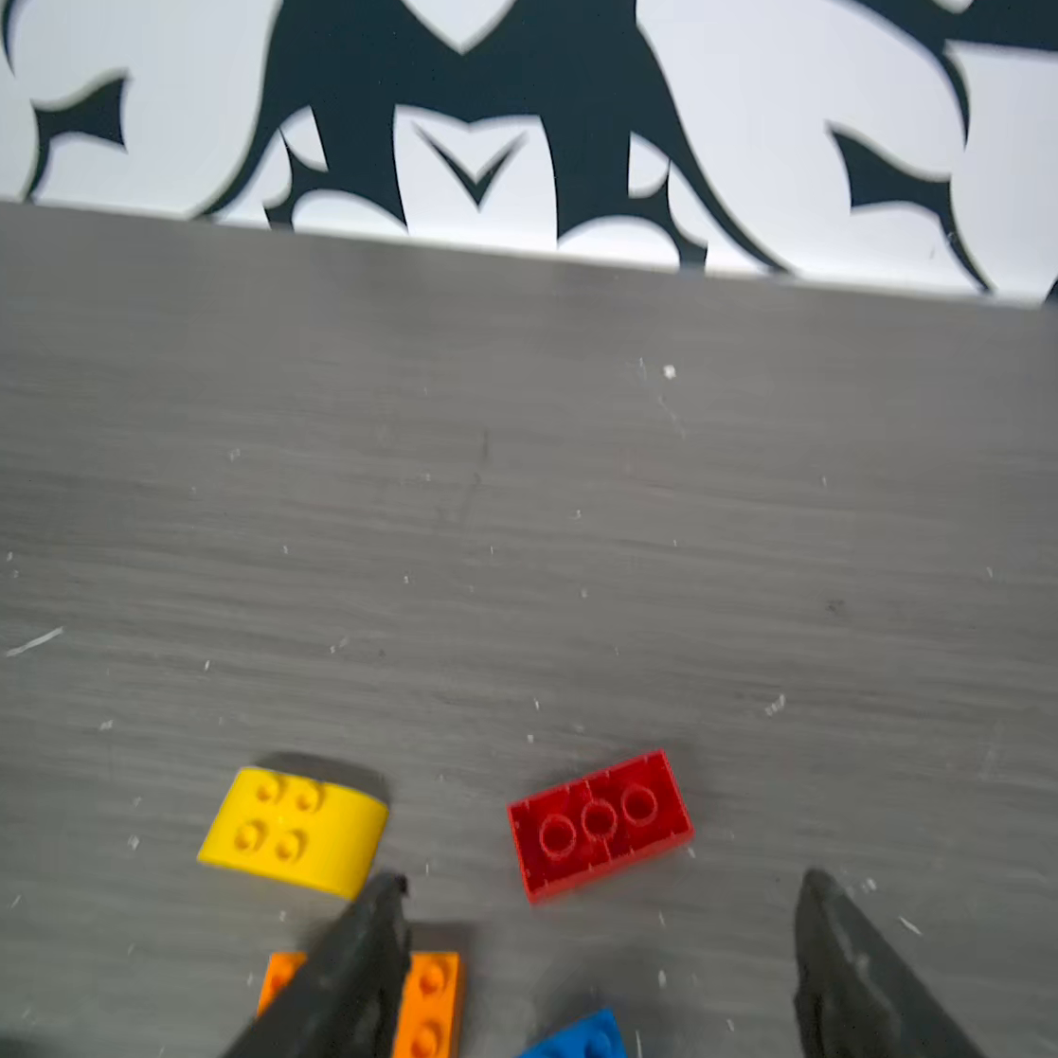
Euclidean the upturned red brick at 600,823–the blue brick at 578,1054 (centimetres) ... 6.3
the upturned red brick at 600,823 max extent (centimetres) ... 6.2
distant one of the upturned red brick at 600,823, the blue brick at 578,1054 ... upturned red brick
